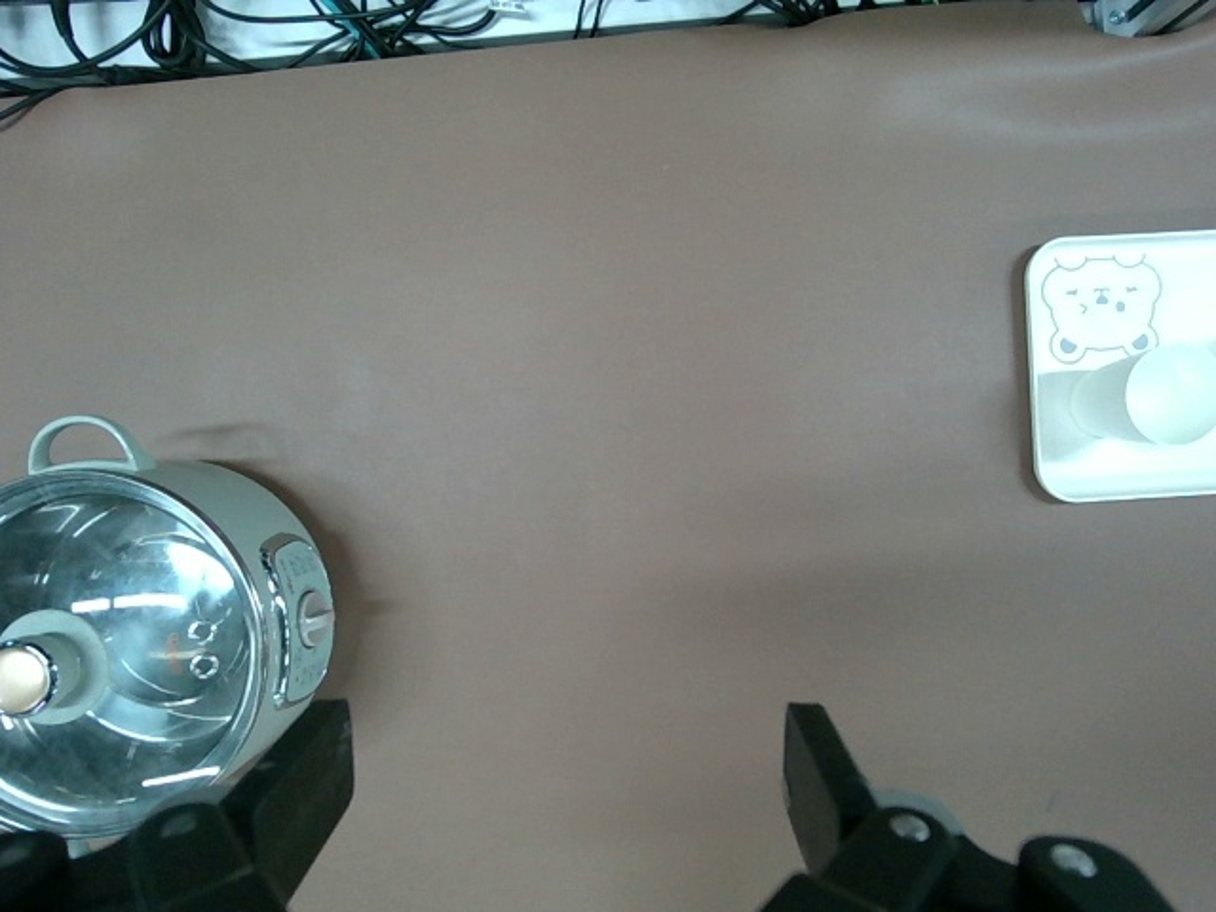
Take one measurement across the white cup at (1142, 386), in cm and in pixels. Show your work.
Actual span ≈ 6.5 cm
Opposite edges: (1142, 354), (1142, 441)
Apparent span = 441 − 354 = 87 px
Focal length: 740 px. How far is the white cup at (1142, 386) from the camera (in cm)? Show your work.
Distance = focal length × actual span ÷ apparent span = 740 × 6.5 ÷ 87 = 55.3 cm
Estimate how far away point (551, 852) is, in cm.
61.6
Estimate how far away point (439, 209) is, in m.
0.61
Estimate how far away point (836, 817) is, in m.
0.11
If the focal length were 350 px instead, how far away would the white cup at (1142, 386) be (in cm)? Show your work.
Distance = focal length × actual span ÷ apparent span = 350 × 6.5 ÷ 87 = 26.1 cm
